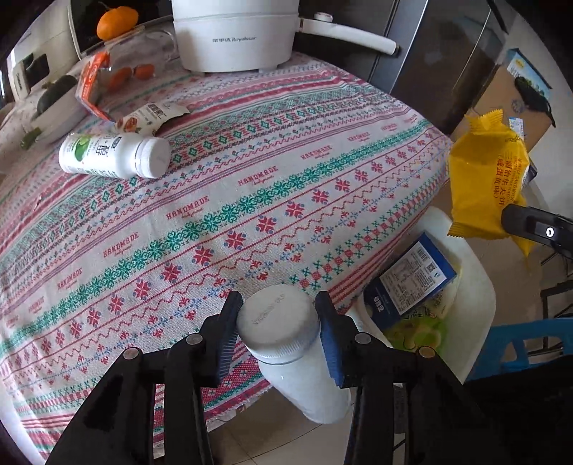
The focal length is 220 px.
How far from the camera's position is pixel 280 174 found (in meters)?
0.207

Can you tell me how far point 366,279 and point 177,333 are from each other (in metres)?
0.154

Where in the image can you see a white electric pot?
(236, 32)

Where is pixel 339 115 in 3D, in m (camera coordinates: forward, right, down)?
(0.262, 0.082, -0.175)

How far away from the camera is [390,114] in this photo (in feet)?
0.927

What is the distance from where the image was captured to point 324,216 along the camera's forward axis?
19.1cm

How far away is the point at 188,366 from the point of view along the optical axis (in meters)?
0.061

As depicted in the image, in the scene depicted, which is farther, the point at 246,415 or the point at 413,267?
the point at 246,415

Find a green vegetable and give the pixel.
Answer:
[52, 95]

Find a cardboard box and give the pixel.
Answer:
(508, 96)

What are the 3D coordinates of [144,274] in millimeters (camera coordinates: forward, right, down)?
(152, -110, 26)

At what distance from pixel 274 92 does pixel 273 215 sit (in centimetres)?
22.1

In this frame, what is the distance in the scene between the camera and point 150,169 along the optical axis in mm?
167

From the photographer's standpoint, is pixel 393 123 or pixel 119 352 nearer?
pixel 119 352

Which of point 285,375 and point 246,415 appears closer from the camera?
point 285,375

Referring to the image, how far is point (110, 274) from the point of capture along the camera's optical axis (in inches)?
5.79

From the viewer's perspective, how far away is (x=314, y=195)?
0.654 ft

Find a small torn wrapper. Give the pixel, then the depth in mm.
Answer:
[150,116], 213 mm

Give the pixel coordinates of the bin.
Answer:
(480, 286)

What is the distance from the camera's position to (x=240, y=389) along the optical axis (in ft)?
0.428

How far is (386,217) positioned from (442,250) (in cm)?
18.6

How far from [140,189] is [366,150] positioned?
0.256 meters

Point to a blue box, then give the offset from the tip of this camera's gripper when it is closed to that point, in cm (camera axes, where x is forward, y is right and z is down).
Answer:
(408, 282), offset (15.0, 18.9, 2.5)
